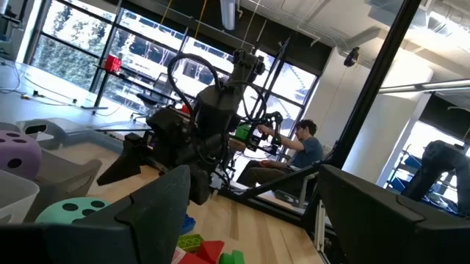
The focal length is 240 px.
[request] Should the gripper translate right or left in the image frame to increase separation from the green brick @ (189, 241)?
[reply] right
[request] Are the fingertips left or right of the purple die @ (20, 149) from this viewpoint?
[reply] right
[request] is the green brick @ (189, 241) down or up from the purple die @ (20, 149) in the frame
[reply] down
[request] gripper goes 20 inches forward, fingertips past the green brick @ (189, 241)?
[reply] yep
